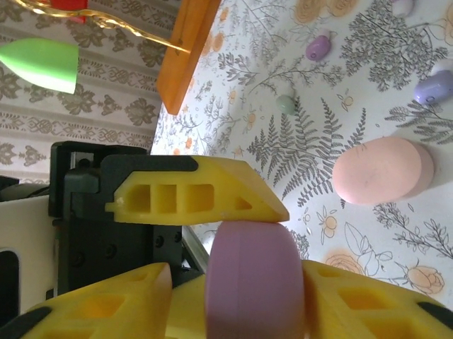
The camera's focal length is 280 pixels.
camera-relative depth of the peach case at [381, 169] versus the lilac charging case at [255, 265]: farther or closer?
farther
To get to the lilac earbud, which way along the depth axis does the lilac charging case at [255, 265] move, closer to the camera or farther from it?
farther
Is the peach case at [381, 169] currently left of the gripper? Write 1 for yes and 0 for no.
0
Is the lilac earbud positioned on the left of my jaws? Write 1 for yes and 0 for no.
0
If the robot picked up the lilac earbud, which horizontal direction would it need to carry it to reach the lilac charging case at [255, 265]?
left
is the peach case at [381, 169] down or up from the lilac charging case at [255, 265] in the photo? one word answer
up
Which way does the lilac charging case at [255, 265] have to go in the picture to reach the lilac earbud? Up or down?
up
